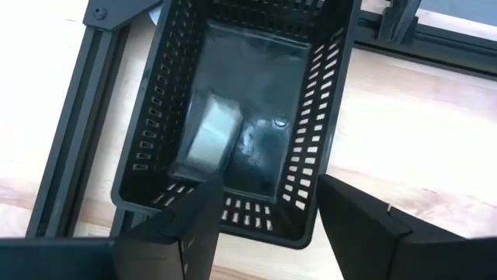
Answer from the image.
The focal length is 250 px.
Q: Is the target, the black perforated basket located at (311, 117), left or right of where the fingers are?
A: right
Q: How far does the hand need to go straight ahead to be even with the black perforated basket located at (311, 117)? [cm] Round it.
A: 7 cm
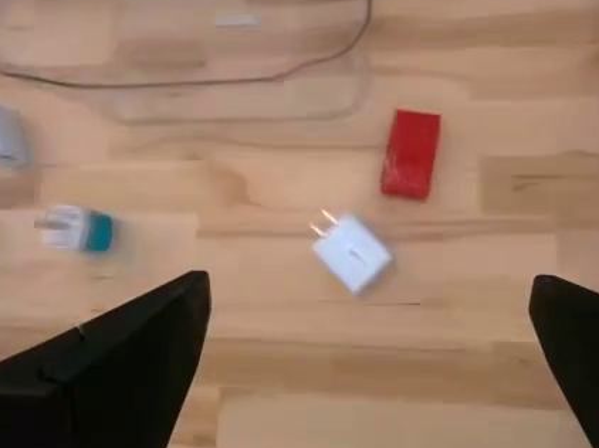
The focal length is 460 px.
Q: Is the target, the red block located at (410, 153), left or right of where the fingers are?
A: right
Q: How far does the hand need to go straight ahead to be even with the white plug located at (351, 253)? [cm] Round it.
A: 20 cm
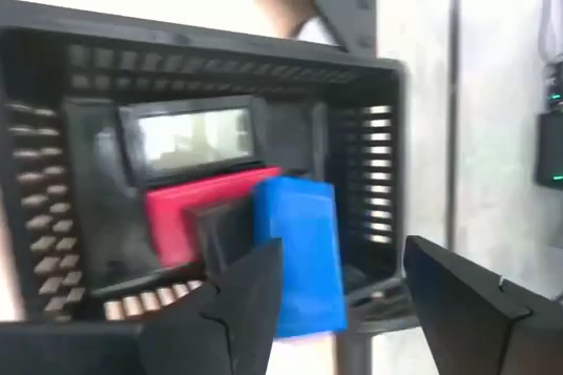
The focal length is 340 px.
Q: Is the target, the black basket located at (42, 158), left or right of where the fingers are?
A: left
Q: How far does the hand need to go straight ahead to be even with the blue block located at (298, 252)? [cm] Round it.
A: 2 cm
